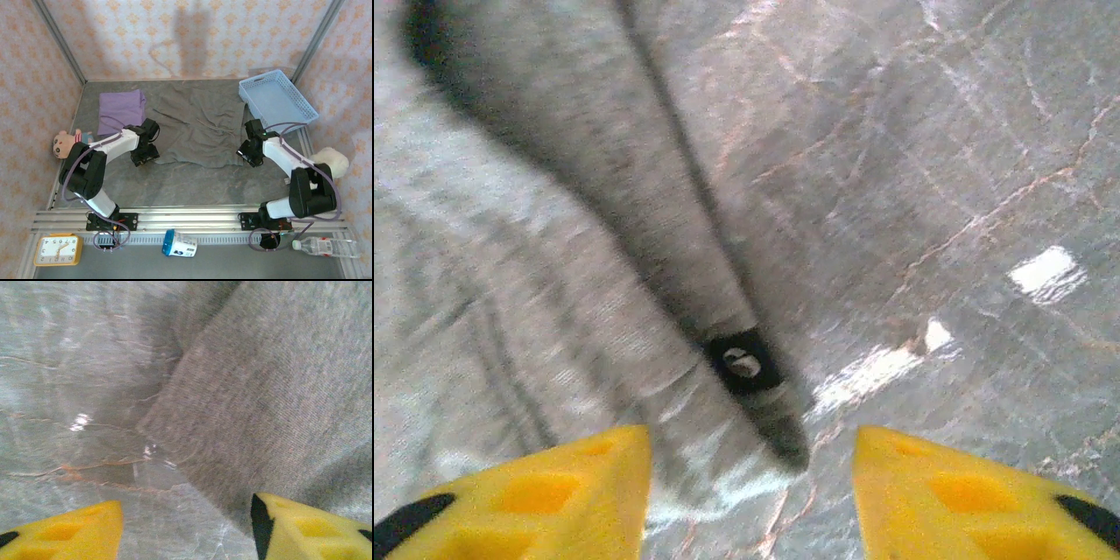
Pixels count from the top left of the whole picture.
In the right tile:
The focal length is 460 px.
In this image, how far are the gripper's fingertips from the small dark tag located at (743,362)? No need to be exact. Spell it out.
Three centimetres.
